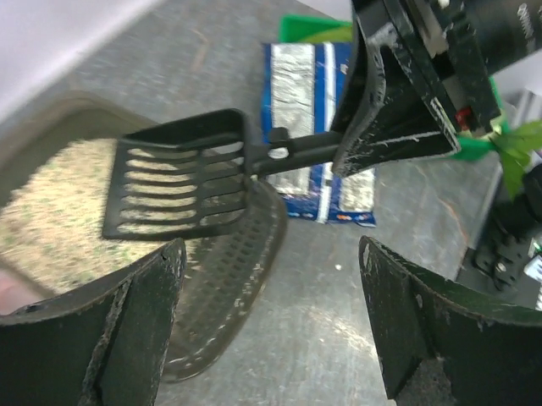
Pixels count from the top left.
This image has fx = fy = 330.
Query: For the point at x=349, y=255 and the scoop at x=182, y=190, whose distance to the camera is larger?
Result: The point at x=349, y=255
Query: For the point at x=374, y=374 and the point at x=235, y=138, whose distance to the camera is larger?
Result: The point at x=374, y=374
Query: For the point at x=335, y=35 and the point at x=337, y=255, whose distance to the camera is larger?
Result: The point at x=335, y=35
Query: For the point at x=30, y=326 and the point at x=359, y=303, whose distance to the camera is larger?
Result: The point at x=359, y=303
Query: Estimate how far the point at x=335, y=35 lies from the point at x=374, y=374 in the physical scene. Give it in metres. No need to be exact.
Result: 0.51 meters
